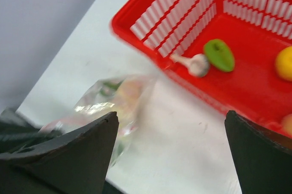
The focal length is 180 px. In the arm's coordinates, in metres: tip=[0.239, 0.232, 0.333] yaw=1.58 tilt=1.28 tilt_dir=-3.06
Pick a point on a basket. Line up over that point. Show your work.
Basket: pixel (183, 19)
Where the gripper would land: (205, 148)
Gap right in the picture ~ -0.018 m
Gap up in the picture ~ 0.292 m
Picture right, in the arm's axes = (cos(yaw), sin(yaw)) = (cos(1.58), sin(1.58)) = (-0.009, 1.000)
Picture up, in the arm's axes = (-sin(yaw), cos(yaw)) = (-1.000, -0.009)
Move = gap right * picture right + gap up * picture up = -0.018 * (-0.009, 1.000) + 0.292 * (-1.000, -0.009) = (-0.292, -0.021) m
Goal = tip + move = (0.239, 0.232) + (-0.292, -0.021) = (-0.053, 0.211) m
Length of the move = sqrt((-0.292)**2 + (-0.021)**2) = 0.293 m
Lined up before the move (within 0.02 m)? 0.293 >= 0.02, so no
